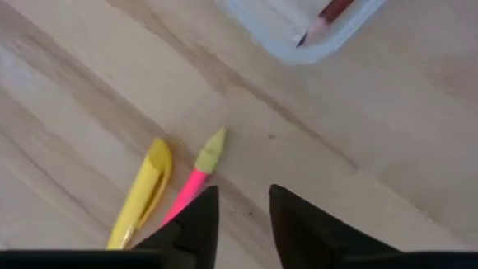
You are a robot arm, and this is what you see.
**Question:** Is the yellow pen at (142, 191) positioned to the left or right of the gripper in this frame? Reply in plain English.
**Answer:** Compared with the jaws, the yellow pen at (142, 191) is off to the left.

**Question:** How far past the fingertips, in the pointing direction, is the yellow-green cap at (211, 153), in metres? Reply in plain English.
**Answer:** To be level with the yellow-green cap at (211, 153), the gripper must still advance 0.032 m.

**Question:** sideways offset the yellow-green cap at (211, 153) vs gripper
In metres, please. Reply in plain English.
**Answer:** To be in line with the yellow-green cap at (211, 153), the fingertips should slide 0.014 m left.

